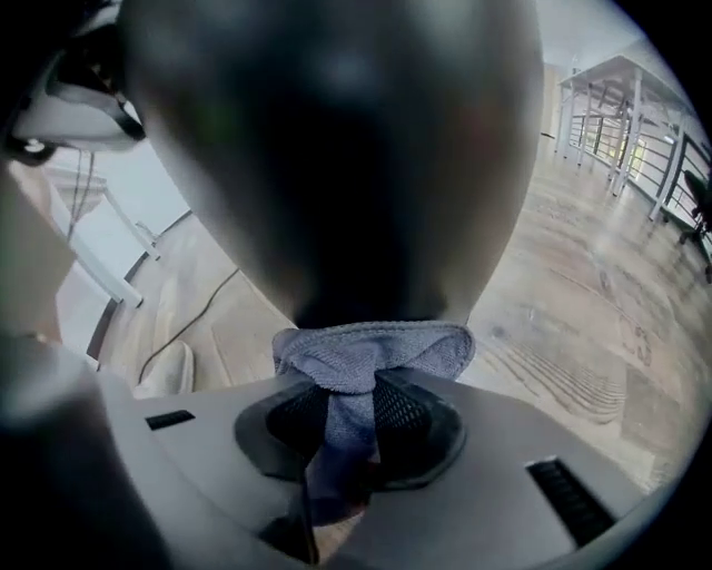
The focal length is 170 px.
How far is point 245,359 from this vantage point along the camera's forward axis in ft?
0.616

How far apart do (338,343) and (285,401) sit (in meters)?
0.038

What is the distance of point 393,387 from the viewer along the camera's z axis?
7.4cm

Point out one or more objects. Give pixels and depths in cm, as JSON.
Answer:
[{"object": "grey-blue cloth", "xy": [373, 351], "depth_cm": 8.9}]

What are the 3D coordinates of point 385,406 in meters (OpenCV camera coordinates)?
(0.016, 0.067, 0.078)

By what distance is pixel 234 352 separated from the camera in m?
0.197

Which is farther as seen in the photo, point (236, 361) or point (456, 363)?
point (236, 361)

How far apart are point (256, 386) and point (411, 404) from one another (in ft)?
0.235

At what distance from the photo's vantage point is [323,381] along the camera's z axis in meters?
0.083

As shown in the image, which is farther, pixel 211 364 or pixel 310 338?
pixel 211 364

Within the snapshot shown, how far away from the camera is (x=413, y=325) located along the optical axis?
8.8 cm

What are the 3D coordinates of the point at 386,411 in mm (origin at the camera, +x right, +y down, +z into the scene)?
(17, 70, 77)

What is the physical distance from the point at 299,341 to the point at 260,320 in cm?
17.9

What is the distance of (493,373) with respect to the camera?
124mm

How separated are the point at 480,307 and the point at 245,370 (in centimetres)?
29.8

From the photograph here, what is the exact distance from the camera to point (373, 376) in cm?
8.8

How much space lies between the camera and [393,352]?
9.0 cm

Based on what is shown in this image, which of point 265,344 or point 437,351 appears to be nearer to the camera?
point 437,351
